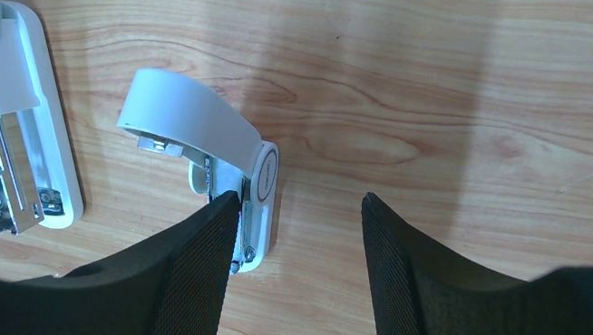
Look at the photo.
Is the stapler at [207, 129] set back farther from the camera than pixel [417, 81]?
Nope
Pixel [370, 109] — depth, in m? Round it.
Approximately 0.15 m
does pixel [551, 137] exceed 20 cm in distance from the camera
Nope
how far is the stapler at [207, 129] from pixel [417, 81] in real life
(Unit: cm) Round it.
Approximately 8 cm
